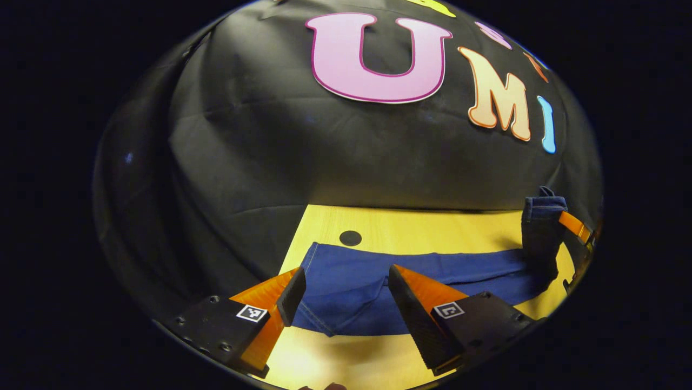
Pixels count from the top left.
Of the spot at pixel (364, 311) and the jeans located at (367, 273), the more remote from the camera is the jeans located at (367, 273).
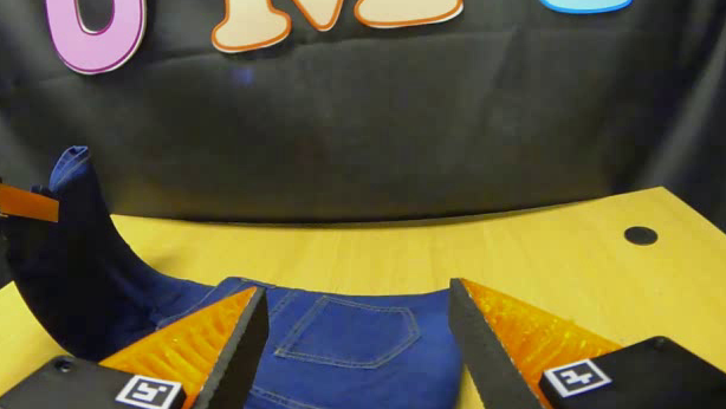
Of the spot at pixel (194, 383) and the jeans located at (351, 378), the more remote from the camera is the jeans located at (351, 378).
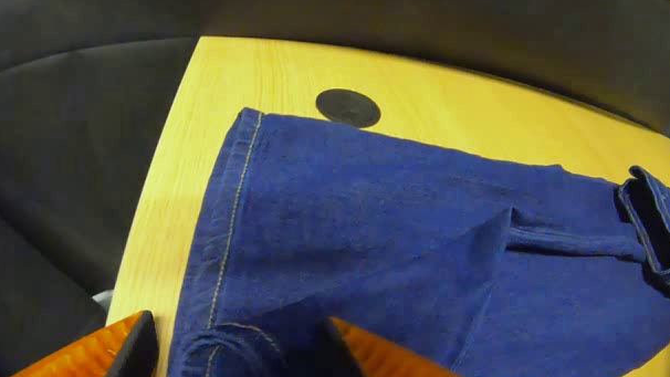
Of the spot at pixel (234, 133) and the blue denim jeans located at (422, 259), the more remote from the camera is the spot at pixel (234, 133).
